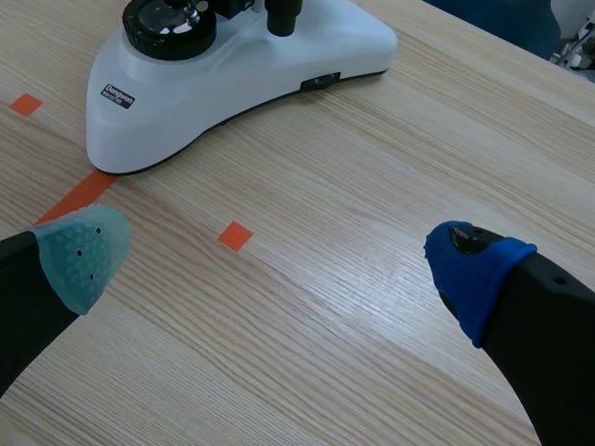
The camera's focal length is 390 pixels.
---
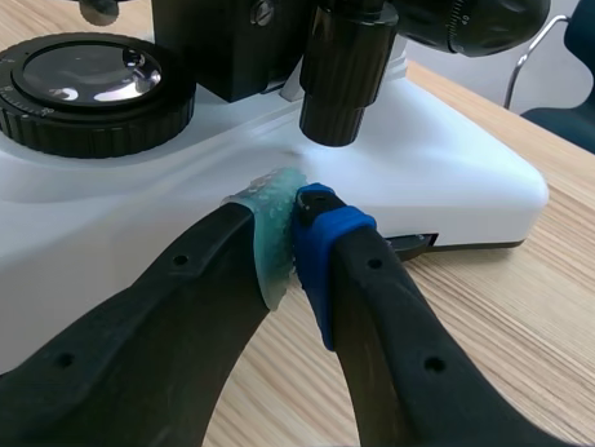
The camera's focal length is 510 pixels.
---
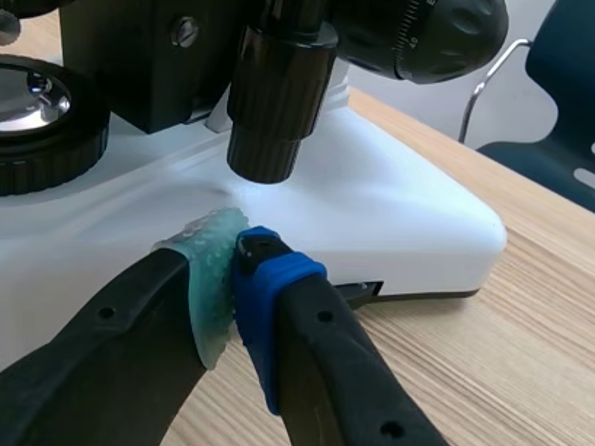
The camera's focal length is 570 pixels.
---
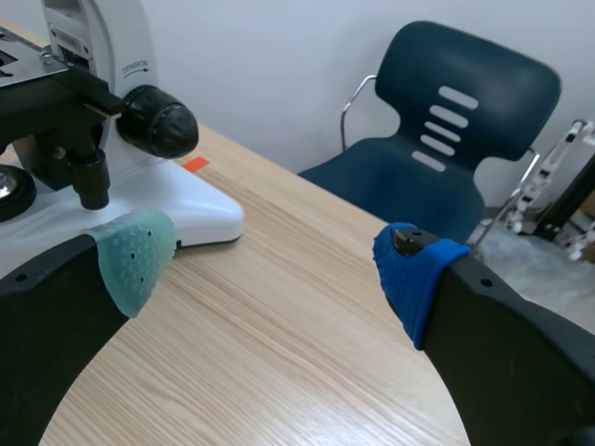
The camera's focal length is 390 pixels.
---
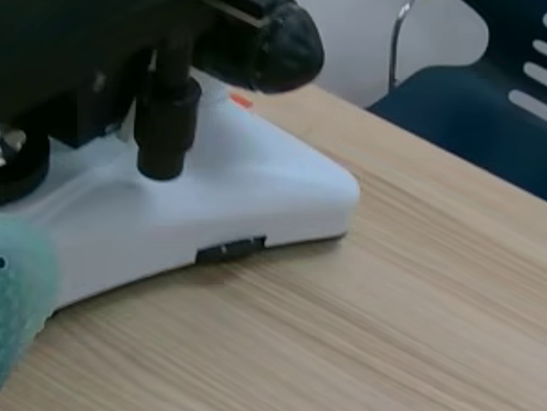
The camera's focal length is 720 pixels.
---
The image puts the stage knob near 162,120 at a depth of 0.317 m.
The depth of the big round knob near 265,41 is 0.347 m.
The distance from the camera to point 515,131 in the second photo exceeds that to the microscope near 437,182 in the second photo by 0.143 m.
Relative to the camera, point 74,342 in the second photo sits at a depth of 0.064 m.
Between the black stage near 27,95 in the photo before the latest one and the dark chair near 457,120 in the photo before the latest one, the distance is 1.030 m.
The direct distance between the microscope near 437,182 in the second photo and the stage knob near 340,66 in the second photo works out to 0.092 m.
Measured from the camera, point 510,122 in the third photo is 1.084 m away.
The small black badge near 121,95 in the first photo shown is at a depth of 0.276 m.
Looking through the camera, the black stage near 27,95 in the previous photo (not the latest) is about 0.237 m away.
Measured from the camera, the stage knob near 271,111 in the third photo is 0.157 m away.
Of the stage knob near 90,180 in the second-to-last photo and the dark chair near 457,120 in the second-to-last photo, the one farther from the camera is the dark chair.
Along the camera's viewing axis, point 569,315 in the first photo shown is 0.069 m out.
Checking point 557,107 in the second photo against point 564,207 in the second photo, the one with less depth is point 564,207 in the second photo.
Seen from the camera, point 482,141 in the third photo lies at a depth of 1.115 m.
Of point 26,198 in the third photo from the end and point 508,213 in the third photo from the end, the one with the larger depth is point 508,213 in the third photo from the end.
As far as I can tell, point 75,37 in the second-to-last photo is 0.294 m from the camera.
